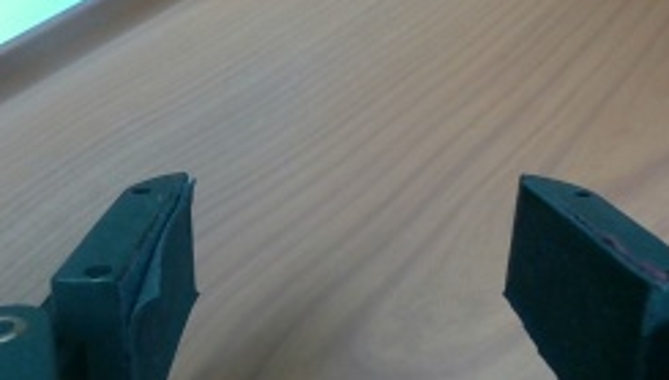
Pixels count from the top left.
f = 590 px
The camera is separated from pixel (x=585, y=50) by 0.20 m.
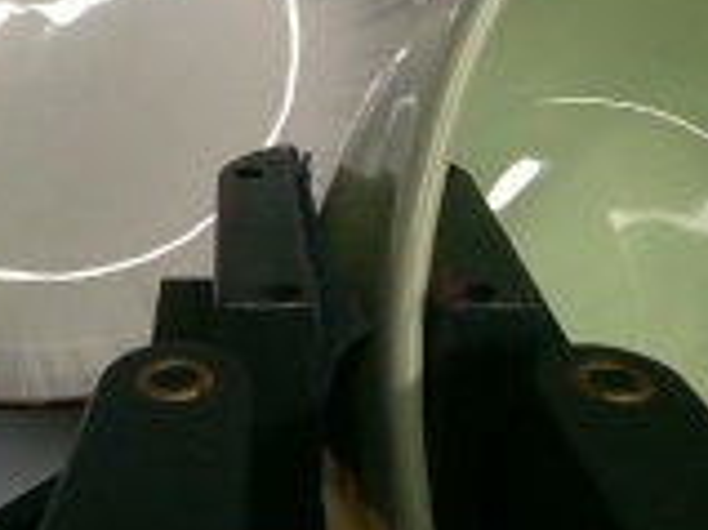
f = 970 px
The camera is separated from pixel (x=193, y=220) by 0.22 m.
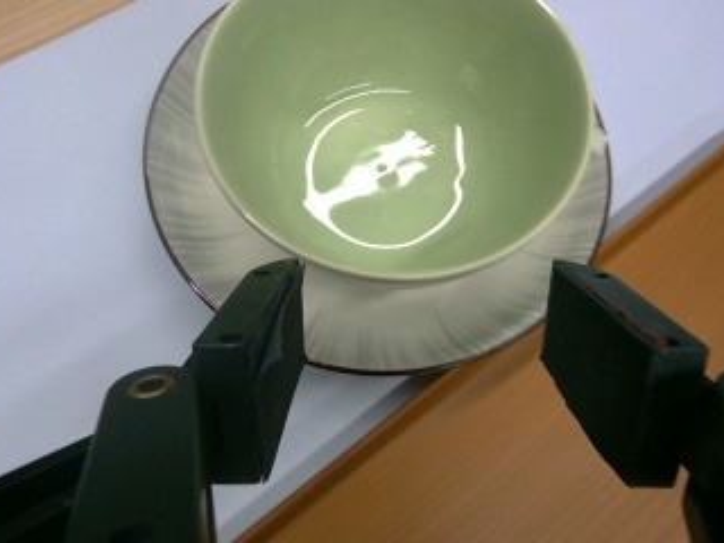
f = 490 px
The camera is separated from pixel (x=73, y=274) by 0.20 m.
